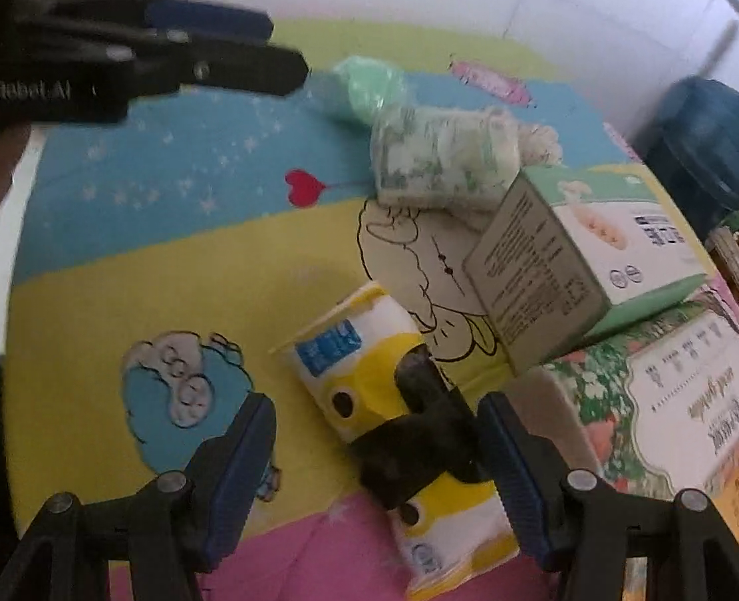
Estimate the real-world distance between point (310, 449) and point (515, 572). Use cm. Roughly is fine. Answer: 9 centimetres
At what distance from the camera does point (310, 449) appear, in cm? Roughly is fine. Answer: 14 centimetres
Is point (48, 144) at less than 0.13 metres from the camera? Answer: no
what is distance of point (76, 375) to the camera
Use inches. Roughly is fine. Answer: 5 inches
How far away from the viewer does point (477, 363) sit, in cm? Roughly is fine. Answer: 17 centimetres
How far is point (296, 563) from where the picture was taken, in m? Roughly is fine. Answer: 0.12 metres
